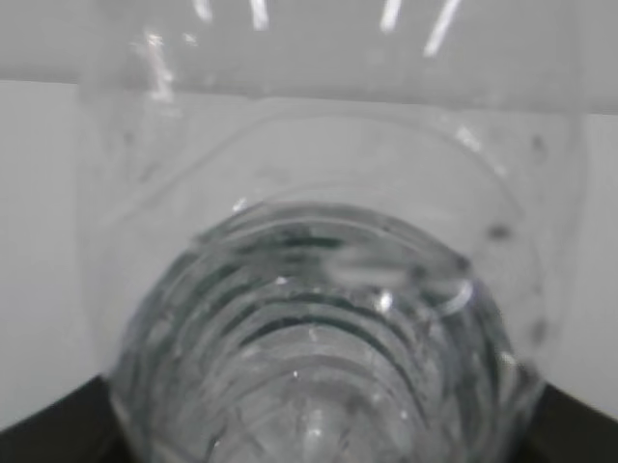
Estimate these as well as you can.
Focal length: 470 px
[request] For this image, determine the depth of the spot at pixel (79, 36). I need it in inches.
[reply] Close to 14.7 inches.
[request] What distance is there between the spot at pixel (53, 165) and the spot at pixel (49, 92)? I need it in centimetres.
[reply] About 10.8 centimetres apart.
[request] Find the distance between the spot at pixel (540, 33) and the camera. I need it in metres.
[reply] 0.351 metres or so.
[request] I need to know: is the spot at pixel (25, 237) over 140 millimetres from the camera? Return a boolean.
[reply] True
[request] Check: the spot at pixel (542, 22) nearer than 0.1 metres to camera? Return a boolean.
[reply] False
